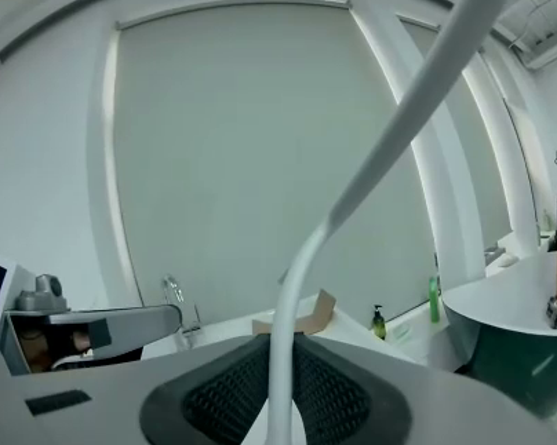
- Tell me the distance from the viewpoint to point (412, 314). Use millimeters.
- roughly 974 millimeters
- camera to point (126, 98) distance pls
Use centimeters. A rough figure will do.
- roughly 81 centimeters
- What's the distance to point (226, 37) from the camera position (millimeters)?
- roughly 924 millimeters
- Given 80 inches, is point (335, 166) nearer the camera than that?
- yes
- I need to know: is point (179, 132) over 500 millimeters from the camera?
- yes
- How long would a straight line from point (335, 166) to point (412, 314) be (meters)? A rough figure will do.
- roughly 0.92 meters
